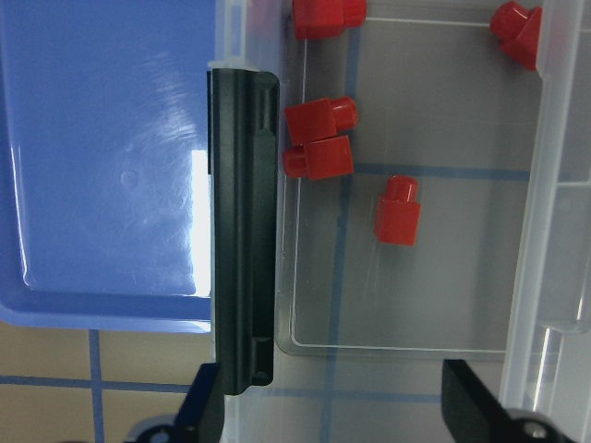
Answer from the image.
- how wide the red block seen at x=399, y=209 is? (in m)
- 0.033 m
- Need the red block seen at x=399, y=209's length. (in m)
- 0.055 m
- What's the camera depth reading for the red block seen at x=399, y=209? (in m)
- 0.346 m
